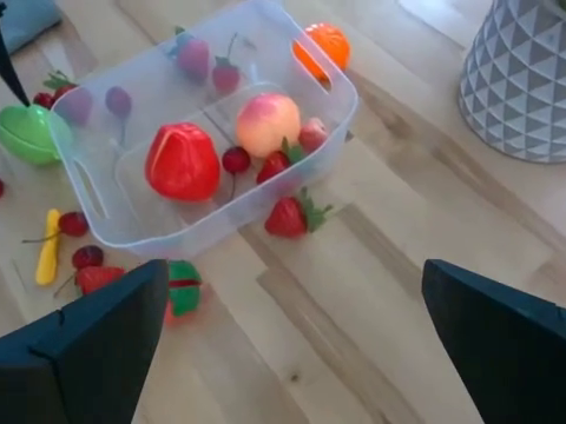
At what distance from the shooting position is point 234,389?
269 mm

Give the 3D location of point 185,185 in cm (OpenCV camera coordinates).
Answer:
(-7.3, -2.0, 28.5)

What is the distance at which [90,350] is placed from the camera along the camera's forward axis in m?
0.065

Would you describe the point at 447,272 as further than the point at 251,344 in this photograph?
No

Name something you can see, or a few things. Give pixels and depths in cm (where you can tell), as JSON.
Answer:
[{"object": "clear tub", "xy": [209, 130]}, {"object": "peach-coloured ball", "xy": [267, 118], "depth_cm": 30.3}]

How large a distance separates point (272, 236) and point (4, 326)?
0.226m

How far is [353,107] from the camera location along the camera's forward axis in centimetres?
25.3

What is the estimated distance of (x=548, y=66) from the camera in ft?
0.784

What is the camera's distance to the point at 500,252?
0.964ft

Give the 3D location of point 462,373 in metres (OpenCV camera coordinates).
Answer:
(0.043, 0.039, 0.093)

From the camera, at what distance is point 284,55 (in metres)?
0.330

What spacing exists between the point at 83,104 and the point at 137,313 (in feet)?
0.869

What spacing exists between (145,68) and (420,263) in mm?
263

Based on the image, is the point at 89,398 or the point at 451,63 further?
the point at 451,63

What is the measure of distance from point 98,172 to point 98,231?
99mm

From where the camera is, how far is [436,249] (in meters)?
0.298

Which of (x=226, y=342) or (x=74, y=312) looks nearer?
(x=74, y=312)

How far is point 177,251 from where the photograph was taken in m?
0.284
